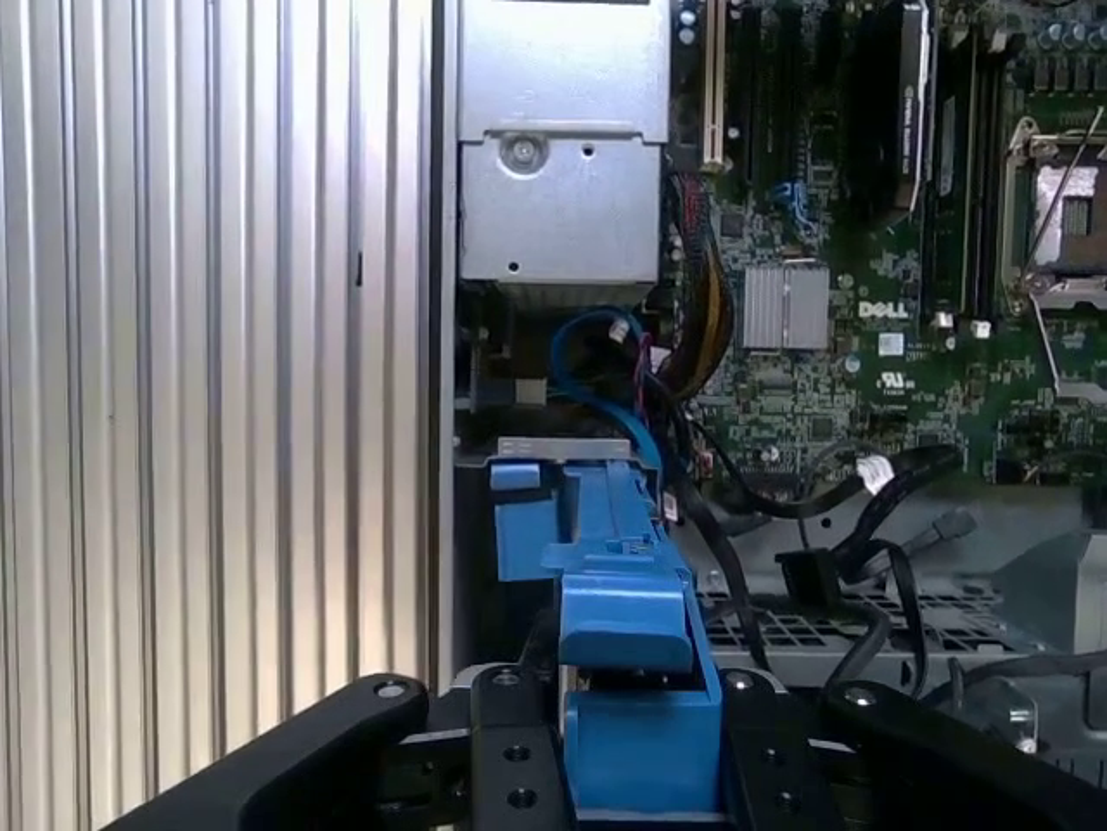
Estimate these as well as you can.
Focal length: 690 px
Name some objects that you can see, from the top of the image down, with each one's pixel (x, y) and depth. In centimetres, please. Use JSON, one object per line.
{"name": "blue cable", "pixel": [793, 196], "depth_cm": 34.2}
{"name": "green motherboard", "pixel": [971, 319], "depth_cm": 34.2}
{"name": "black cable", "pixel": [677, 371], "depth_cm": 29.7}
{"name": "black cable", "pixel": [677, 419], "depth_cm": 28.8}
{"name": "blue cable", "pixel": [640, 435], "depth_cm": 27.1}
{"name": "black cable", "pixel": [751, 501], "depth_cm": 35.9}
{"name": "black cable", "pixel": [692, 502], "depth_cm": 26.4}
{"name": "black cable", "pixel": [734, 525], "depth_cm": 36.0}
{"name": "black cable", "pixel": [905, 579], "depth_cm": 29.9}
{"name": "black cable", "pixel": [1036, 665], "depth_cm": 25.2}
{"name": "black cable", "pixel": [955, 670], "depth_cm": 25.4}

